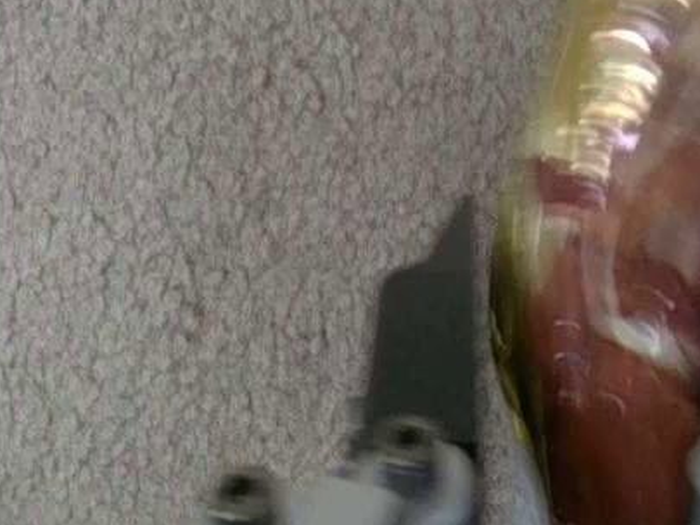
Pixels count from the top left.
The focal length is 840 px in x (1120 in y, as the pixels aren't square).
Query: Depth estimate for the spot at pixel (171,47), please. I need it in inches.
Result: About 6.2 inches from the camera.
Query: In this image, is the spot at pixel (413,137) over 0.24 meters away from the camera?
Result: no
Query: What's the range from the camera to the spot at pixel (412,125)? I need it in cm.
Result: Roughly 14.2 centimeters from the viewpoint.
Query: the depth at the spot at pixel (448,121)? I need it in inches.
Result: 5.5 inches or so.
